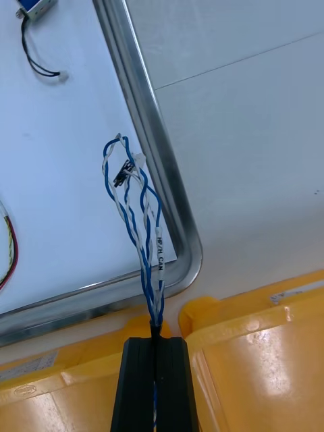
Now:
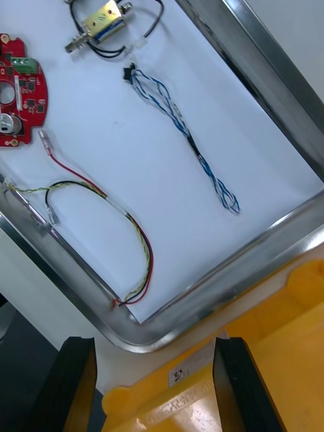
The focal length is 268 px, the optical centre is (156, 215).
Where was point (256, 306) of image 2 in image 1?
[93, 339]
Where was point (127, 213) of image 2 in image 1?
[6, 215]
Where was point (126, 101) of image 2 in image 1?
[42, 118]
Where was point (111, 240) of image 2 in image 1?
out of view
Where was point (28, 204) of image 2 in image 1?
out of view
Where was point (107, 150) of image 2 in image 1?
[9, 153]
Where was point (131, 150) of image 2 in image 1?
[30, 161]
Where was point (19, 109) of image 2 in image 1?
out of view
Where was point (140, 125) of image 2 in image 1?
[46, 144]
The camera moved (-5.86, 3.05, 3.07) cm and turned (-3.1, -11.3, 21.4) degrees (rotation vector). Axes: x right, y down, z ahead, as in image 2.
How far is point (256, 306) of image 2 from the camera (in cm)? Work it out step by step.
Same point in image 1: (93, 339)
Lens distortion: small
With the camera's turn undone = (93, 339) rotated by (3.1, 11.3, -21.4) degrees = (192, 325)
Disparity in x = 192 - 256 = -64 px
Pixels from centre = 192 - 156 = 36 px
Depth = (focal length · move right - pixels from centre · move ahead) / disparity = (268 · (-5.86) - 36 · 3.07) / (-64) = (-1570.48 - 110.52) / (-64) = -1681 / (-64) = 26.3 cm
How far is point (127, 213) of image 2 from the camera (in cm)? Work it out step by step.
Same point in image 1: (6, 215)
Lens distortion: small
With the camera's turn undone = (6, 215) rotated by (3.1, 11.3, -21.4) degrees = (75, 242)
Disparity in x = 75 - 127 = -52 px
Pixels from centre = 75 - 156 = -81 px
Depth = (focal length · move right - pixels from centre · move ahead) / disparity = (268 · (-5.86) - (-81) · 3.07) / (-52) = (-1570.48 - (-248.67)) / (-52) = -1321.81 / (-52) = 25.4 cm
